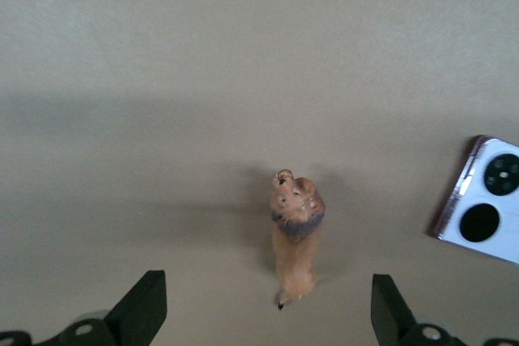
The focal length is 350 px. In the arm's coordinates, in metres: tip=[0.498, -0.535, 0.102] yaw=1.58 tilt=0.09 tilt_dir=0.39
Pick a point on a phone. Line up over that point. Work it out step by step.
Phone: pixel (508, 191)
Where the gripper would land: (272, 241)
Gap right in the image ~ 0.177 m
Gap up in the image ~ 0.020 m
Image right, in the arm's axes = (cos(yaw), sin(yaw)) = (cos(1.58), sin(1.58)) = (-0.009, 1.000)
Image up, in the arm's axes = (-sin(yaw), cos(yaw)) = (-1.000, -0.009)
Move = gap right * image right + gap up * image up = 0.177 * (-0.009, 1.000) + 0.020 * (-1.000, -0.009) = (-0.022, 0.177) m
Target = tip + move = (0.498, -0.535) + (-0.022, 0.177) = (0.476, -0.358) m
Distance to move = sqrt((-0.022)**2 + 0.177**2) = 0.178 m
Lined up before moving (within 0.02 m)? 0.178 >= 0.02, so no
